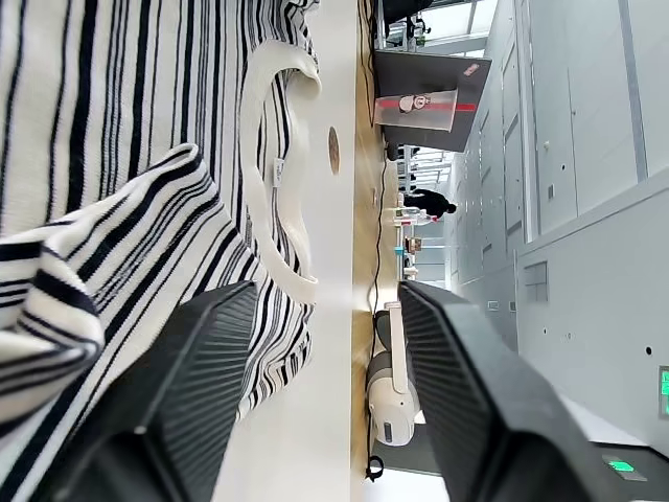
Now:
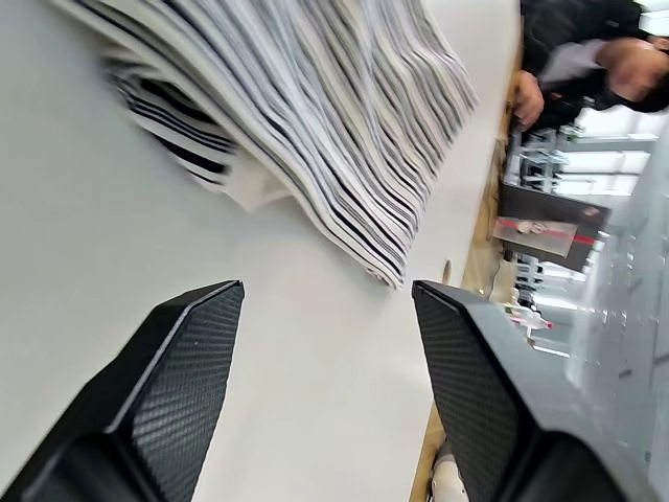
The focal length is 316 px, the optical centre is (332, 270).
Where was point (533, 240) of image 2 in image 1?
[416, 118]
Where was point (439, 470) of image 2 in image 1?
[373, 390]
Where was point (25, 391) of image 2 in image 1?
out of view
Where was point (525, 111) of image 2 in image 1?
out of view
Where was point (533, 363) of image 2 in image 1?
on the gripper
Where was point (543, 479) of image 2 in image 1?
on the gripper
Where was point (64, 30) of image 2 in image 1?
out of view
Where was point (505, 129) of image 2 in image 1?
out of view
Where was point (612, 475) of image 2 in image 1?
on the gripper
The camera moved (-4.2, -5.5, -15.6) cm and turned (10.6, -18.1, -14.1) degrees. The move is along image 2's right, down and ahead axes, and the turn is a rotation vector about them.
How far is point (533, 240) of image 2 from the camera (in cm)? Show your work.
Same point in image 1: (416, 118)
Lens distortion: small
Corrected for the turn = (416, 118) rotated by (-10.6, 18.1, 14.1) degrees = (559, 206)
Parallax in y = 206 - 240 = -34 px
Pixels from centre = 206 - 270 = -64 px
Depth = (focal length * move down - pixels from centre * move ahead) / parallax = (316 * (-5.5) - (-64) * (-15.6)) / (-34) = (-1738 - 998.4) / (-34) = -2736.4 / (-34) = 80.5 cm
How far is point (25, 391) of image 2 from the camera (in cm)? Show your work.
Same point in image 1: out of view, so can't triangulate
Depth: about 10.5 cm
